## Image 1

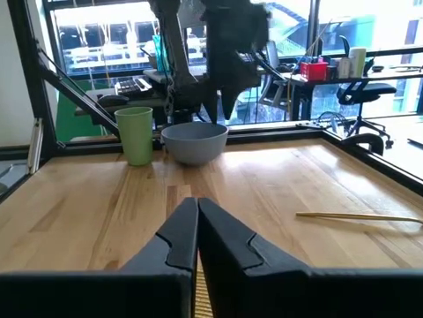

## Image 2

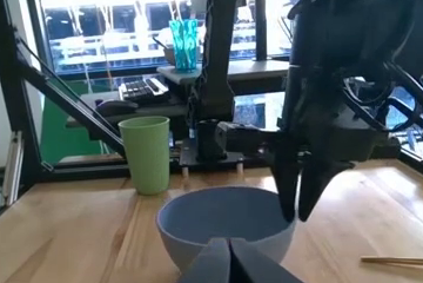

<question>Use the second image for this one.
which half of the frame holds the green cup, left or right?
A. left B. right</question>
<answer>A</answer>
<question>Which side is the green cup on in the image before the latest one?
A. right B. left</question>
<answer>B</answer>
